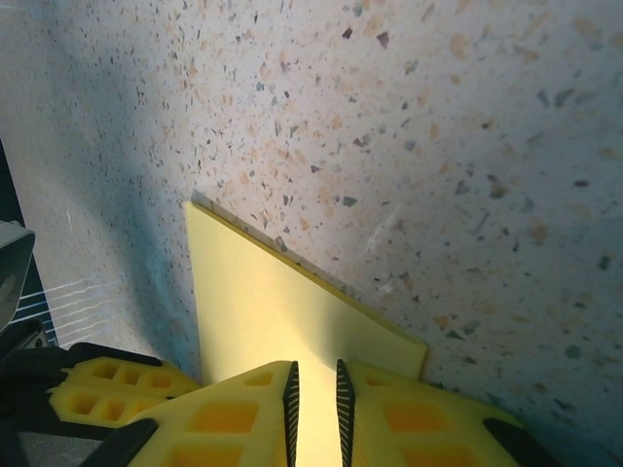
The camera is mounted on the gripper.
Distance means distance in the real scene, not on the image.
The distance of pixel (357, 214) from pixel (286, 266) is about 30 mm.
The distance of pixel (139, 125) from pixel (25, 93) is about 247 mm.
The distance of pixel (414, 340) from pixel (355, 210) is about 29 mm.
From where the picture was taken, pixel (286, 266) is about 102 mm away.
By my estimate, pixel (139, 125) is 154 mm from the camera.
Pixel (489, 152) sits 58 mm from the camera.
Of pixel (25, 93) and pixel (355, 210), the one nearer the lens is pixel (355, 210).
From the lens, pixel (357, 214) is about 80 mm away.
